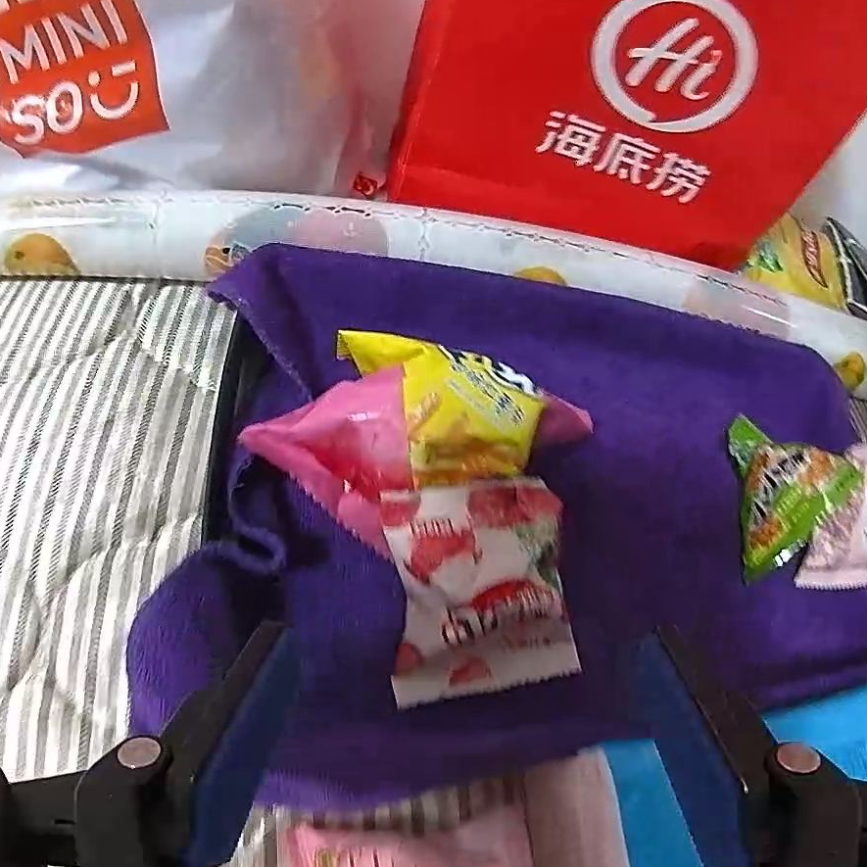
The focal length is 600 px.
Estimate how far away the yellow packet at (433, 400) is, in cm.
19.3
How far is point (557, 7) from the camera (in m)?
0.211
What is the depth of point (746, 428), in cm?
28.9
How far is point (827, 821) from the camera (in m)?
0.058
